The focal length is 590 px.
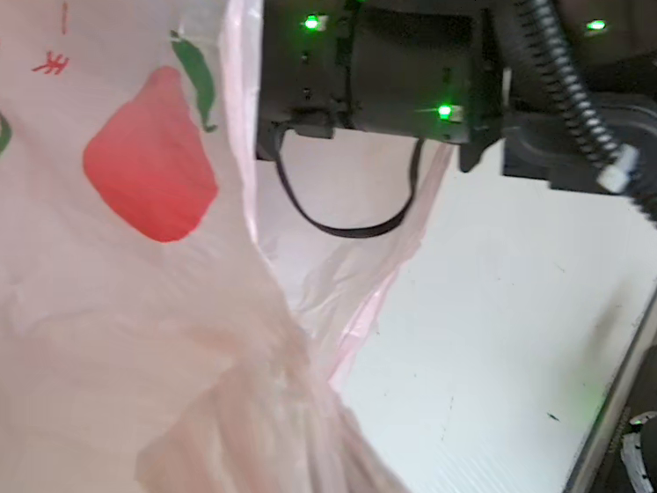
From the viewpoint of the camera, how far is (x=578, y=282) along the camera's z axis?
0.478 meters

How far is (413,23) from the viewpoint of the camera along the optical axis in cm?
20.6

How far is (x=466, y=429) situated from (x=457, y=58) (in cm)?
24.2

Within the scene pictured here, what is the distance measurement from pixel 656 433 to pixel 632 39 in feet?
0.969

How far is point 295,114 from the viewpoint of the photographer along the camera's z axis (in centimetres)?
23.7

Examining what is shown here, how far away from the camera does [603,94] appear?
0.183 metres

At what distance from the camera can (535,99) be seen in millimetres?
191

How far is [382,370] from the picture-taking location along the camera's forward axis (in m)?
0.367

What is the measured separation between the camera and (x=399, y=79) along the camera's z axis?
0.211m

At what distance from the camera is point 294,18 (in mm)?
220

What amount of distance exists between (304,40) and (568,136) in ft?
0.331

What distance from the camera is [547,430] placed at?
15.84 inches

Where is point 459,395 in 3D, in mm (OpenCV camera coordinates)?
(82, 84, 383)

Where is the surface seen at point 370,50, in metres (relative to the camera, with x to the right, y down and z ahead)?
(0.016, -0.069, 0.212)

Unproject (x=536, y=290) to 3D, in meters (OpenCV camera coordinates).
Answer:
(0.157, 0.028, 0.453)

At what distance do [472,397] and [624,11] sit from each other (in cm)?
25.8
